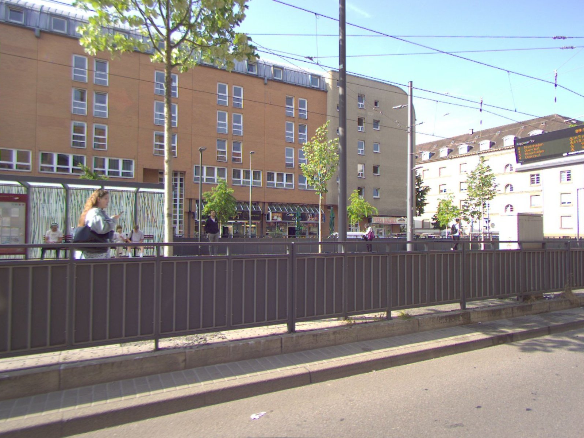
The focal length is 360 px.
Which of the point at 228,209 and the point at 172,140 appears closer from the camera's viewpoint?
the point at 228,209

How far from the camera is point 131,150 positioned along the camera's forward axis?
3235 centimetres

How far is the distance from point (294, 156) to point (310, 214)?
6.51 m

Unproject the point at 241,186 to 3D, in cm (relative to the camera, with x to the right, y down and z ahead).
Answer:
(-528, -326, 3719)

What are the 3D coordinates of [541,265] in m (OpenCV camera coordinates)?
(4.33, 0.78, 6.34)

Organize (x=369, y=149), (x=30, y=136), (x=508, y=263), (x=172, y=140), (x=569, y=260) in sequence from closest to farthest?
(x=508, y=263) < (x=569, y=260) < (x=30, y=136) < (x=172, y=140) < (x=369, y=149)

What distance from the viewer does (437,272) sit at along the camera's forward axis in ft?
16.6

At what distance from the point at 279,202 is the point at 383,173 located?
13.6 meters

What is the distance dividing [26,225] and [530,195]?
210 ft

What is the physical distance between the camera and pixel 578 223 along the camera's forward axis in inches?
2032

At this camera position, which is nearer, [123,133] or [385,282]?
[385,282]

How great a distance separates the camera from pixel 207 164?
36114 millimetres

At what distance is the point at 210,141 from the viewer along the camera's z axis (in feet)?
117

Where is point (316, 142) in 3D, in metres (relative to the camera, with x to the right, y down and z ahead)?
(1.13, -3.41, 16.77)

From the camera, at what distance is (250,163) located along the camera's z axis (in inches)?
1489

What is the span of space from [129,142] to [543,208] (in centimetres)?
5753

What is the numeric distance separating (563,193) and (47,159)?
65.4m

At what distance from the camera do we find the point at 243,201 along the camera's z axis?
38.1 meters

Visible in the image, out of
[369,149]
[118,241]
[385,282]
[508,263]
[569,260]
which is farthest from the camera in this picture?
[369,149]

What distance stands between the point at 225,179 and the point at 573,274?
3237cm

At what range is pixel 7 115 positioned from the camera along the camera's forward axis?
28.1m

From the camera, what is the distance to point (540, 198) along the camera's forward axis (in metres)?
55.4
